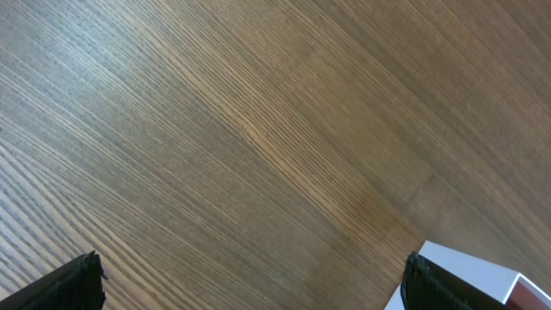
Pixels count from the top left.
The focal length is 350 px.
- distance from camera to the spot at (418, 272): 9.0 cm.
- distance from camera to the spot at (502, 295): 24.9 cm.
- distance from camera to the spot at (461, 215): 35.3 cm.
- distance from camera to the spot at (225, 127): 28.3 cm.
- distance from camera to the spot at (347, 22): 31.7 cm.
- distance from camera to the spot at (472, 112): 35.7 cm.
